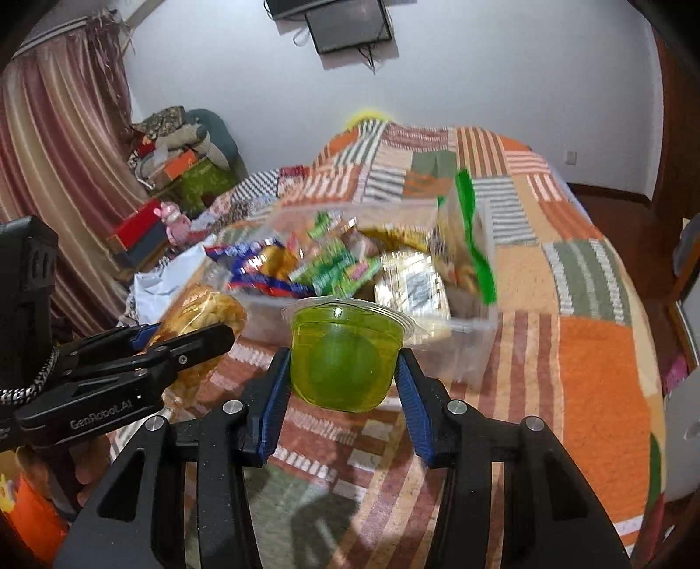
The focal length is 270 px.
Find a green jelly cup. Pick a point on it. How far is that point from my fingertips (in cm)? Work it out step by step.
Where the fingertips would meet: at (344, 365), depth ≈ 12.9 cm
Green jelly cup: at (345, 350), depth ≈ 9.7 cm
Forward = object depth - fingertip depth = 9.7 - 12.9 = -3.2 cm
Right of the fingertips ≈ 0.0 cm
Down from the fingertips ≈ -1.5 cm
Straight-line distance = √(forward² + right² + down²) = √((-3.2)² + 0.0² + (-1.5)²) = 3.5 cm
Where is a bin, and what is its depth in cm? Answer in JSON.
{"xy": [476, 324], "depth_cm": 13.4}
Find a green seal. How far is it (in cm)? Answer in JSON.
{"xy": [473, 244], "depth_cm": 14.3}
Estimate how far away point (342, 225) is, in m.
0.24
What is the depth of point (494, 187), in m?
0.45
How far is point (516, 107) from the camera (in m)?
1.00
